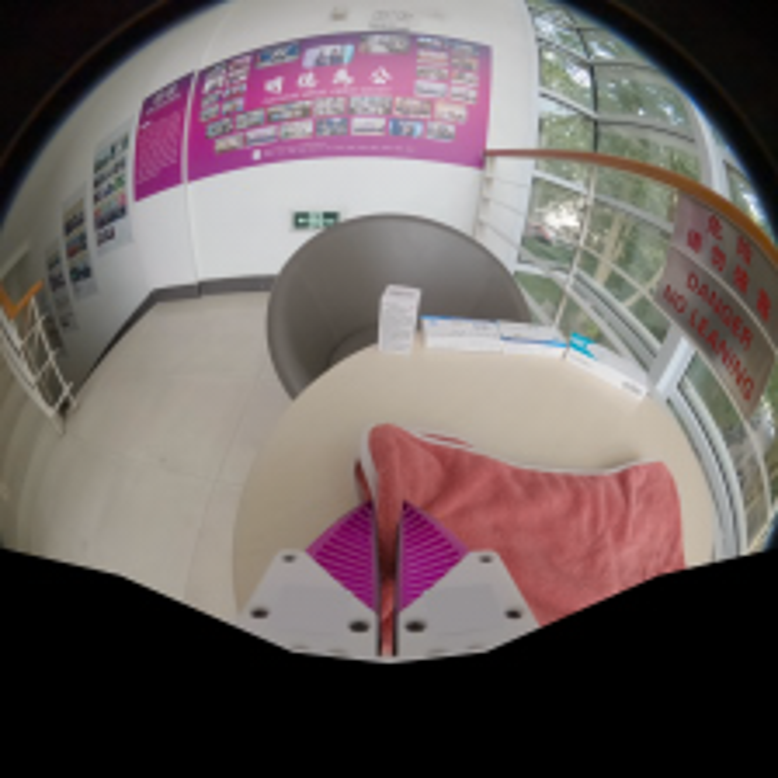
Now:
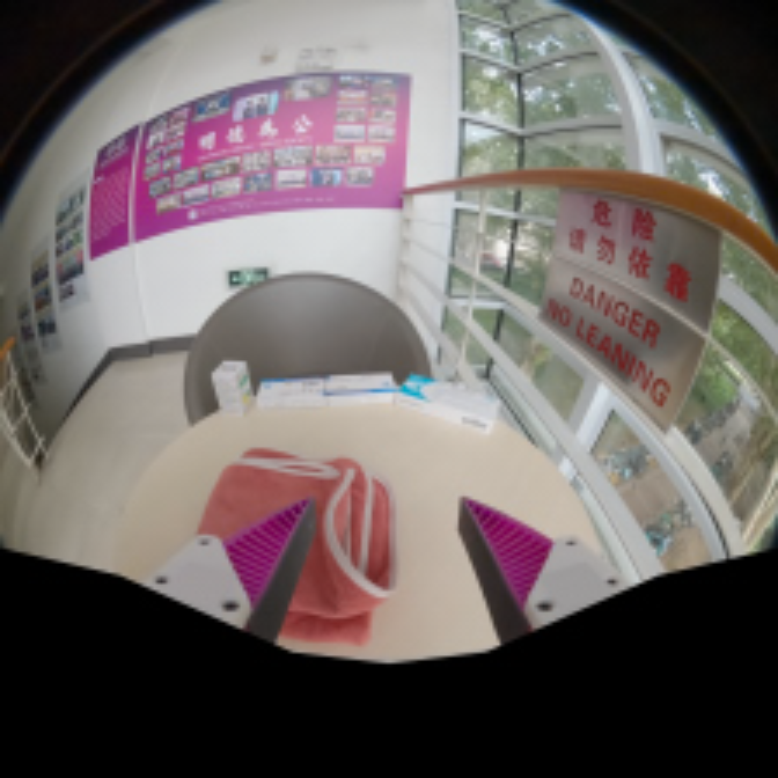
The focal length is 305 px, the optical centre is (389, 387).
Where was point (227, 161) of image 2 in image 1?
[297, 104]
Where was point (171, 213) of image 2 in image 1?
[232, 153]
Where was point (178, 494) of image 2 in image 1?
[349, 455]
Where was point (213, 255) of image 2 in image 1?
[278, 196]
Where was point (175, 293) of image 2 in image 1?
[232, 233]
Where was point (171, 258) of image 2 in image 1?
[230, 198]
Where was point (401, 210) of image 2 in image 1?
[482, 169]
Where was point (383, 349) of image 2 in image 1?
[486, 303]
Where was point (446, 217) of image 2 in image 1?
[527, 182]
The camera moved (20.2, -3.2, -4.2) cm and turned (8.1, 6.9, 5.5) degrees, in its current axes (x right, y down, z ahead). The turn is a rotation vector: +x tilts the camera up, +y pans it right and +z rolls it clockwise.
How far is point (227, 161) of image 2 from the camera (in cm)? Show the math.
Same point in image 1: (297, 104)
Lens distortion: too large to triangulate
Estimated depth ≈ 145.7 cm
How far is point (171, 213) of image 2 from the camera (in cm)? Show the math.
Same point in image 1: (232, 153)
Lens distortion: too large to triangulate
Estimated depth ≈ 156.9 cm
